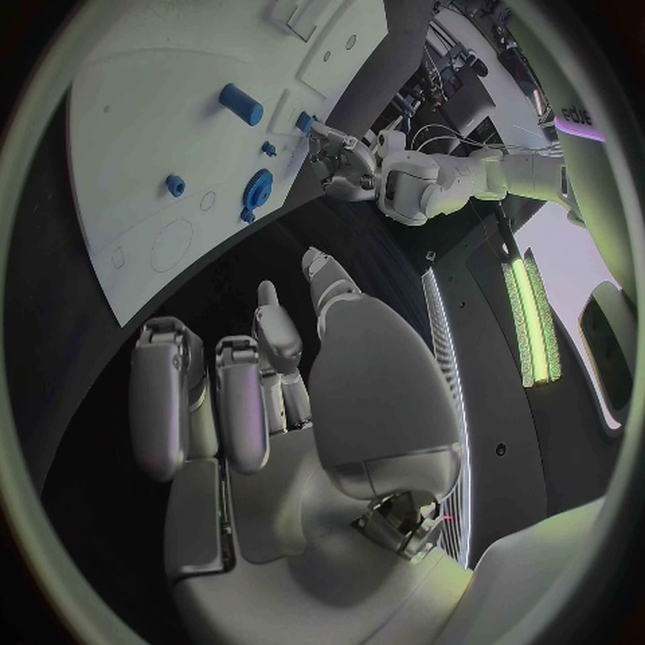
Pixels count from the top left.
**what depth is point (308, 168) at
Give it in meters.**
It's roughly 0.404m from the lens.

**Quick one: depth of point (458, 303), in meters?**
2.378m or so.

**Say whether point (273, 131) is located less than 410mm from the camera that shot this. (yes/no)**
yes

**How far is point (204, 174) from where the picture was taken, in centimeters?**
14.6cm from the camera.

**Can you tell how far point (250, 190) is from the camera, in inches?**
9.2in.

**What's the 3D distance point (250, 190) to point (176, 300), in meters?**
About 0.194m, straight-line.

